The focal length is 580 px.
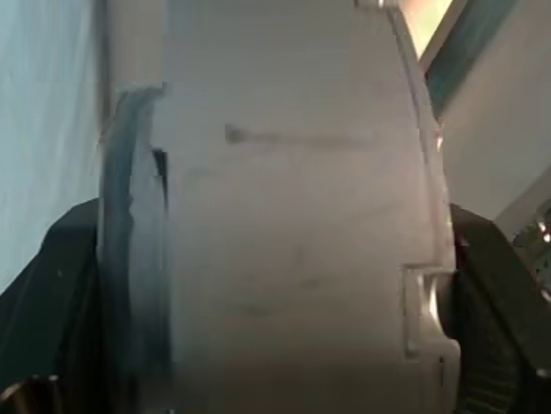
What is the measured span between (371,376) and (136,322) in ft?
0.093

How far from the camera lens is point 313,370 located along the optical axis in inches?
2.64

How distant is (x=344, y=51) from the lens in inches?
3.09

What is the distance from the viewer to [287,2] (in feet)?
0.275

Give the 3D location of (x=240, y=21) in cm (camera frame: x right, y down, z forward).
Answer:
(-0.5, -2.6, 8.0)

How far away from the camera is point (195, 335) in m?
0.065

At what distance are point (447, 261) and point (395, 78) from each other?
0.024 metres

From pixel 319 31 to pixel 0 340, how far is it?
5.7 cm

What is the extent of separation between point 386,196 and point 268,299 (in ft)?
0.060

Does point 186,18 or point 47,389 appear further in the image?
point 186,18

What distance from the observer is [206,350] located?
0.213 feet

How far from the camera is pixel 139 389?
7.5cm

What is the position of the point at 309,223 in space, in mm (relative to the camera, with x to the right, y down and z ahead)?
(4, 2, 67)

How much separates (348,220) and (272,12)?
1.33 inches

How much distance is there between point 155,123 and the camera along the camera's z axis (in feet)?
0.228

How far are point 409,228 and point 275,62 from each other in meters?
0.028

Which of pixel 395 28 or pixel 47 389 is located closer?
pixel 47 389

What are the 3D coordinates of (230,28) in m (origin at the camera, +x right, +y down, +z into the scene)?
(-0.006, -0.025, 0.079)

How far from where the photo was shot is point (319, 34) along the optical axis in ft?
0.263

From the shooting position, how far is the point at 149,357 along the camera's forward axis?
0.238 feet
